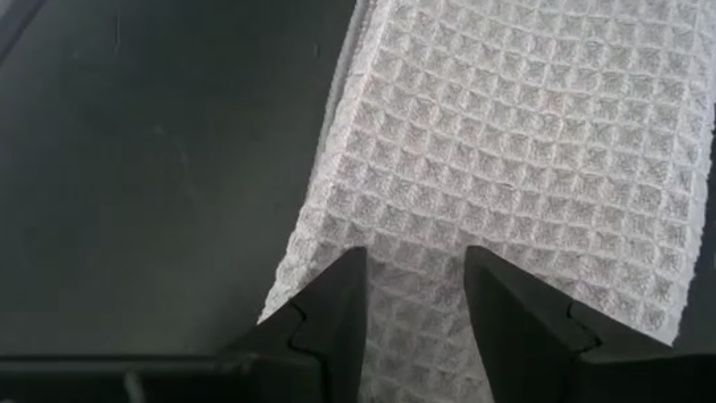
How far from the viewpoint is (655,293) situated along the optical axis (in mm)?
105

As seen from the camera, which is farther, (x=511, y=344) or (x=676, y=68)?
(x=676, y=68)

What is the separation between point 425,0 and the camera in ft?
0.399

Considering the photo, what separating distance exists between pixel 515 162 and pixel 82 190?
129mm

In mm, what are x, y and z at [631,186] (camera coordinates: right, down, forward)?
(74, -4, 111)

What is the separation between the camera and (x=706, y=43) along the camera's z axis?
0.112 m

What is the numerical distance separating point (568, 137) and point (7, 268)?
0.552 feet

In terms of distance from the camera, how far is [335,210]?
0.367 ft

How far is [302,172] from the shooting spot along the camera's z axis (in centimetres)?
13.1

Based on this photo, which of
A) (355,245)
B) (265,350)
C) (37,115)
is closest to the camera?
(265,350)

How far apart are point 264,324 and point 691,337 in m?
0.120

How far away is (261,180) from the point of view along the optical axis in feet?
0.430

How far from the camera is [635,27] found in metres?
0.117

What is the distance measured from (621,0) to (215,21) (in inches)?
4.93

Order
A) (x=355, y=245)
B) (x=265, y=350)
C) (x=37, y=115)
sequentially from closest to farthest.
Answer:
1. (x=265, y=350)
2. (x=355, y=245)
3. (x=37, y=115)

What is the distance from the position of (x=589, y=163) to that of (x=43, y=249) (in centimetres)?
16.1

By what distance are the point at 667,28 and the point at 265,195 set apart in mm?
125

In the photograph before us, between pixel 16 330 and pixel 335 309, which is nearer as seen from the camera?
pixel 335 309

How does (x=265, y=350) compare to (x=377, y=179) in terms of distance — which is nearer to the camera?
(x=265, y=350)

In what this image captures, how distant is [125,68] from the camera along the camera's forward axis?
140mm

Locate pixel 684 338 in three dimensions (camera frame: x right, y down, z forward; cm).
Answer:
(9.2, 3.9, 11.6)

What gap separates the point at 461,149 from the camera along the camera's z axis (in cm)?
11.8

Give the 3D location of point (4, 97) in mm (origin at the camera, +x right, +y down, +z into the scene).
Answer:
(-113, -33, 141)
